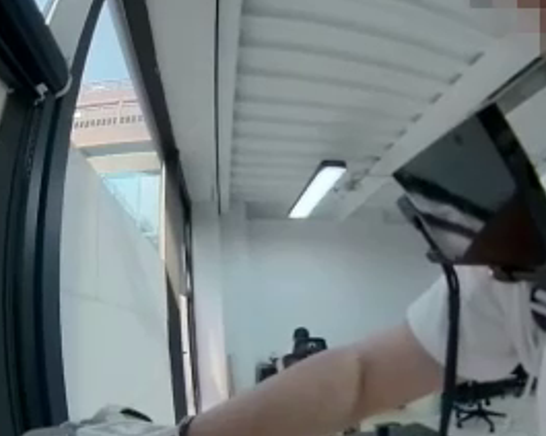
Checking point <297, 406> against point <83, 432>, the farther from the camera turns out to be point <297, 406>.
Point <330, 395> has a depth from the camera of 291 mm.
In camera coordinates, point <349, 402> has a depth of 292 mm.
